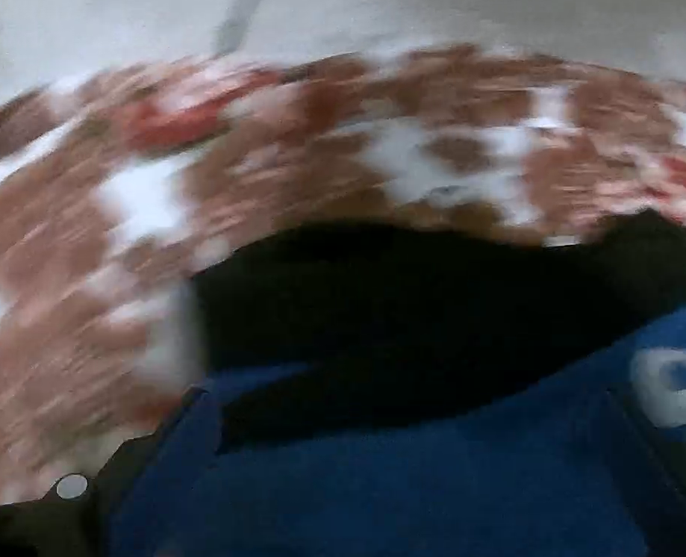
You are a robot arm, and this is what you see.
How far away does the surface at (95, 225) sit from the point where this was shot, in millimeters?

385 mm.

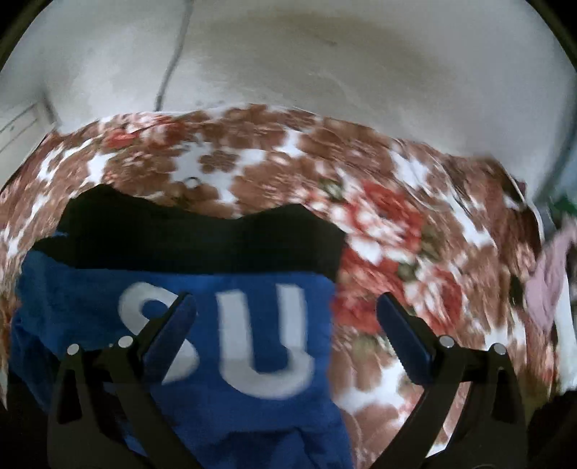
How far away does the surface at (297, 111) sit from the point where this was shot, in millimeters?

445 mm.

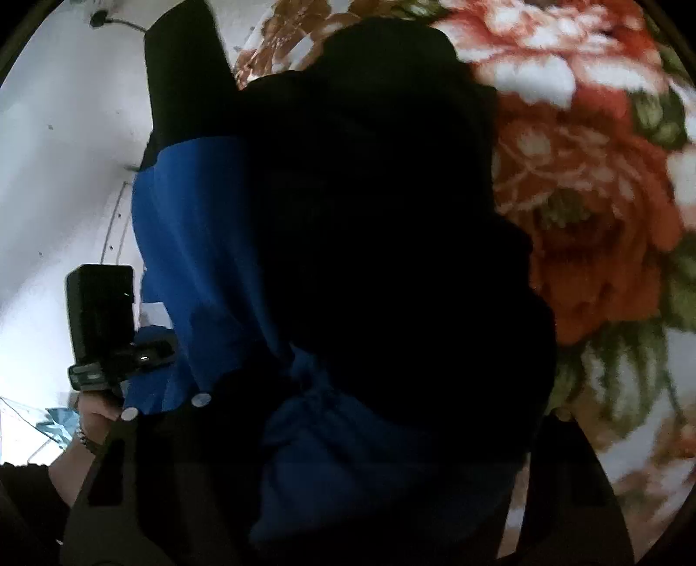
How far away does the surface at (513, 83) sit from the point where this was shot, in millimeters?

95 mm.

